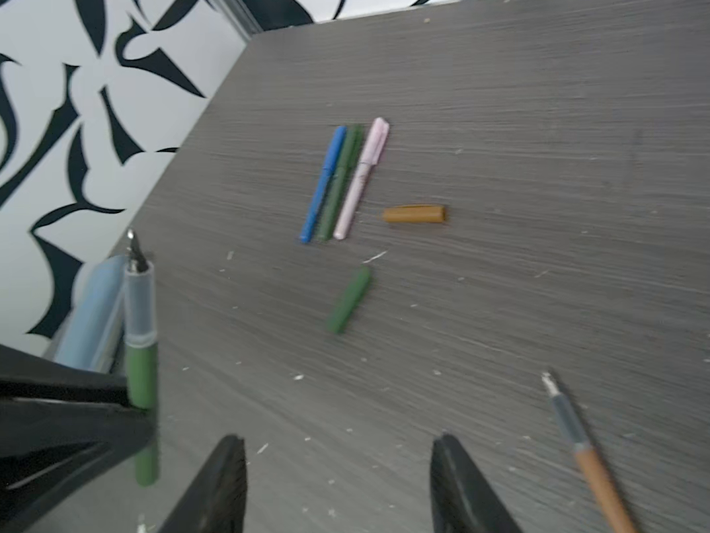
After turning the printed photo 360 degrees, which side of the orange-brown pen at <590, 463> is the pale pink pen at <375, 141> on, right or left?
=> left
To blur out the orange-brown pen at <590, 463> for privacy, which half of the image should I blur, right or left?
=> right
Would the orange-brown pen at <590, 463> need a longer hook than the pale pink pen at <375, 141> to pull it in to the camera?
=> no
